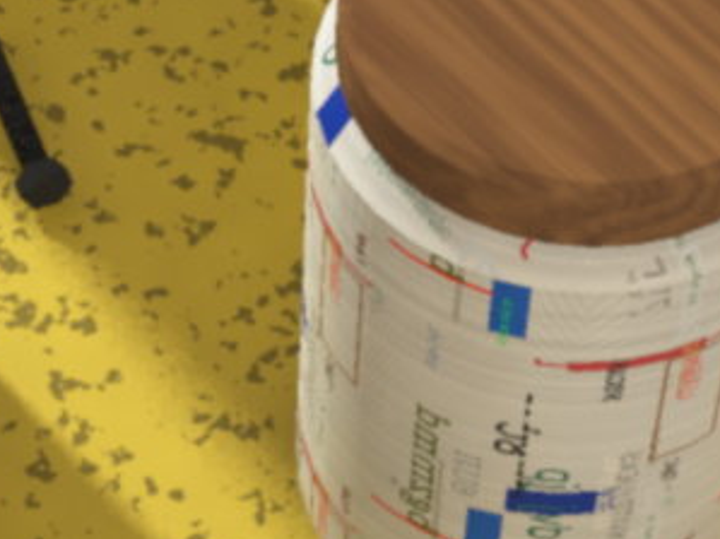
Q: Give the 3D distance separating the spot at (403, 314) and the bolt at (18, 123). Roughly is fine. Don't use digits.
A: Fifteen centimetres
Q: Along the viewing direction, how far away is the spot at (670, 335)? Roughly is fine. Don't use digits.
A: Fifty-four centimetres
Q: Does the camera see the bolt at (18, 123) from a shorter distance than the jar at (557, 232)?
A: No
Q: What's the range from the camera to the spot at (403, 314)? Roughly is fine. Don't use digits.
A: Fifty-four centimetres
Q: I'd like to know which is nearer the camera: the spot at (439, 465) or the spot at (258, 244).
A: The spot at (439, 465)
Q: how much deeper in the frame is the spot at (6, 244) than the spot at (687, 167)
Roughly is fine. Don't use digits.
A: Fifteen centimetres
